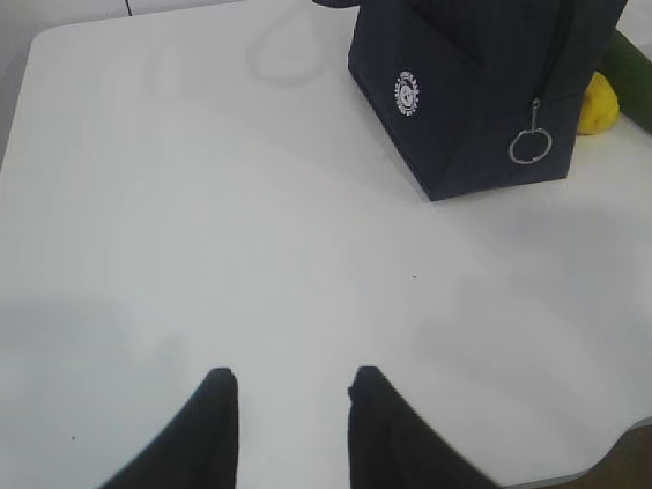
Would a small leftward shift of the gripper, as seen by the wrist camera, take it toward or away from the lemon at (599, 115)?
=> away from
If the lemon were removed, would the number of items to the right of the gripper, from the camera's view, go down?
=> yes
